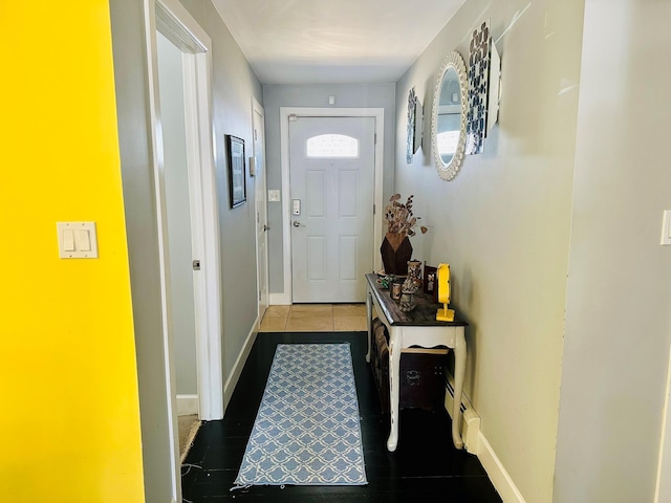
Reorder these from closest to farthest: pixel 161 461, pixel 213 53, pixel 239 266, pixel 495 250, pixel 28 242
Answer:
pixel 28 242, pixel 161 461, pixel 495 250, pixel 213 53, pixel 239 266

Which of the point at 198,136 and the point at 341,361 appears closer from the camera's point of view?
the point at 198,136

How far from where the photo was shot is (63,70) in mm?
1331

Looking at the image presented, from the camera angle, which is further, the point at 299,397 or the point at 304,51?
the point at 304,51

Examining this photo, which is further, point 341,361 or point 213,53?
point 341,361

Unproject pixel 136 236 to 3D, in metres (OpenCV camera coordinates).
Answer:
(-0.62, -0.05, 1.48)

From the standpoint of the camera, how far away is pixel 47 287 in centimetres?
142

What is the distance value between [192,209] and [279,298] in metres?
2.60

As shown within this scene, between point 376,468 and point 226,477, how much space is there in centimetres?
68

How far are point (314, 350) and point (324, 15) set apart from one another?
2.32 m

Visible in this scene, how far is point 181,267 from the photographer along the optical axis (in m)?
2.60

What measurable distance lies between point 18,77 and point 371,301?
239 centimetres

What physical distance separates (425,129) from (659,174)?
78.2 inches

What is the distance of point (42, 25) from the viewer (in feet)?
4.31

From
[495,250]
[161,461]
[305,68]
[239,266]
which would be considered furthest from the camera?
[305,68]

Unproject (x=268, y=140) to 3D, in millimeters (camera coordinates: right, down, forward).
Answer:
(-653, -1086, 4664)

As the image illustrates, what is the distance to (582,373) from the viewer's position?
154cm

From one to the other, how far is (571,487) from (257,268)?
2.99 m

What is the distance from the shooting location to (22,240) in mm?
1390

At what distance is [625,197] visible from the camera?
1.46 m

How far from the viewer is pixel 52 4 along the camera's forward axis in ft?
4.29

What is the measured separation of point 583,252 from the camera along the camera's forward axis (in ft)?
4.81

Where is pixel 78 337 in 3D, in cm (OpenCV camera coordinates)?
(-78, 26, 144)
